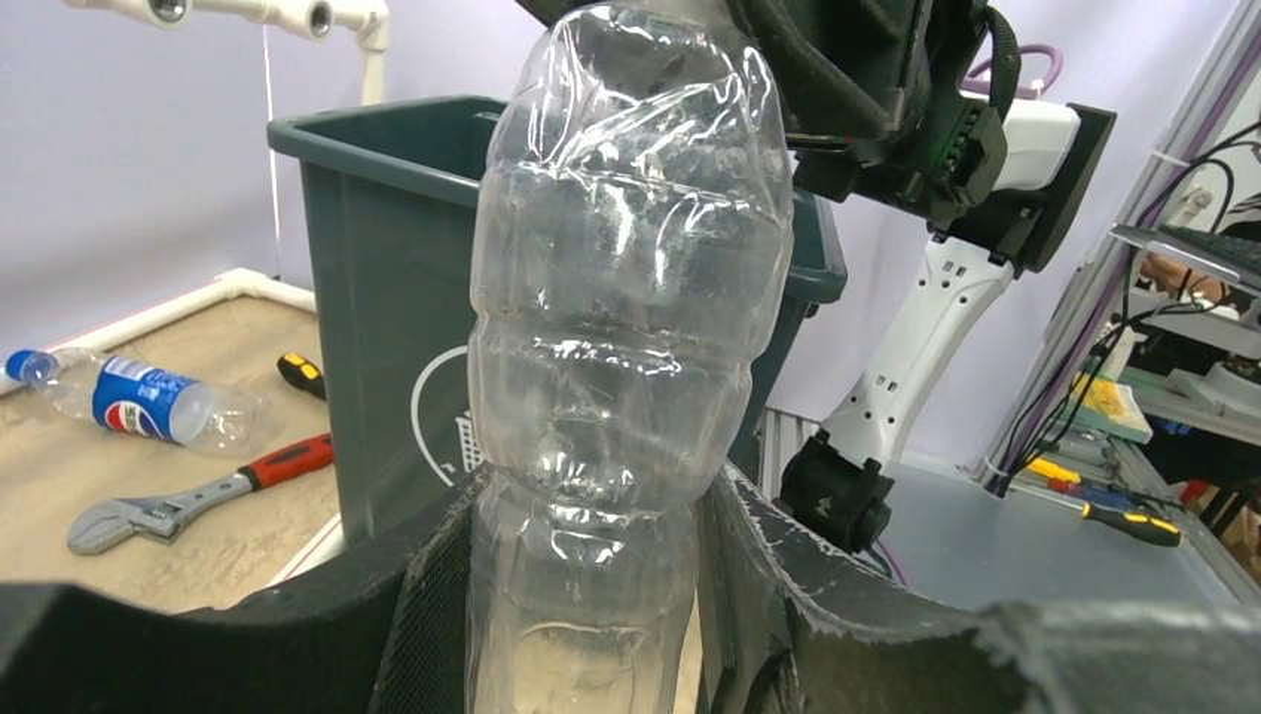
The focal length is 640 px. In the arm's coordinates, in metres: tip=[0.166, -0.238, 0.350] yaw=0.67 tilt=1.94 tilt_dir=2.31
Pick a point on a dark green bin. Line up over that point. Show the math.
Dark green bin: pixel (391, 335)
Spot straight below the gripper: (607, 466)
Gap right in the picture ≈ -0.125 m
Gap up in the picture ≈ 0.225 m
Picture right, in the arm's axes = (cos(yaw), sin(yaw)) = (cos(0.67), sin(0.67)) = (0.784, 0.621)
Picture up, in the arm's axes = (-sin(yaw), cos(yaw)) = (-0.621, 0.784)
Move = gap right × picture right + gap up × picture up = -0.125 × (0.784, 0.621) + 0.225 × (-0.621, 0.784) = (-0.238, 0.099) m
Goal = tip + move = (0.166, -0.238) + (-0.238, 0.099) = (-0.072, -0.139) m
Distance to move = √((-0.238)² + 0.099²) = 0.258 m
Lined up to begin with (within 0.02 m)? 0.258 ≥ 0.02, so no
